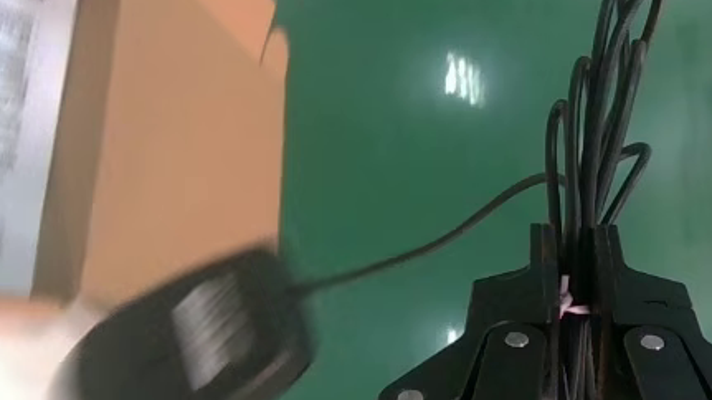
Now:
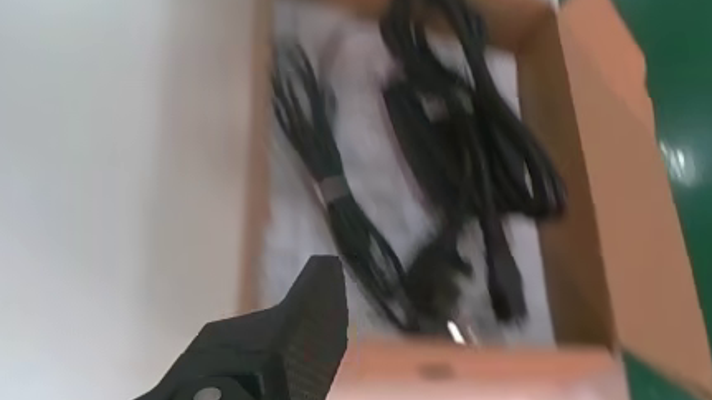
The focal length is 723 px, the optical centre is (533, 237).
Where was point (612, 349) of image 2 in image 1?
[69, 300]
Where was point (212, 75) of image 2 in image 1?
out of view
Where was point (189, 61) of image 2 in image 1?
out of view
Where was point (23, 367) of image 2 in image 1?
out of view
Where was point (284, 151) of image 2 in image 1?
out of view
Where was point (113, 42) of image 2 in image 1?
out of view
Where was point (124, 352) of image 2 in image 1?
out of view
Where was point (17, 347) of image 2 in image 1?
out of view
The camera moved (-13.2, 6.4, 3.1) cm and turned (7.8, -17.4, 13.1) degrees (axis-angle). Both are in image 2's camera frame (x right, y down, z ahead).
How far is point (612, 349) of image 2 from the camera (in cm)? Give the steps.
Same point in image 1: (69, 300)
Lens distortion: small
Without the rotation = (69, 300) rotated by (-7.8, 17.4, -13.1) degrees = (359, 457)
Disparity in x = 359 − 612 = -253 px
Pixels from centre = 359 − 533 = -174 px
Depth = (focal length × move right − pixels from centre × move ahead) ÷ disparity = (723 × (-13.2) − (-174) × 3.1) ÷ (-253) = (-9543.6 − (-539.4)) ÷ (-253) = -9004.2 ÷ (-253) = 35.6 cm
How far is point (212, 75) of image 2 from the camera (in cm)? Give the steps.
Same point in image 1: out of view, so can't triangulate
Depth by eye ≈ 36.9 cm
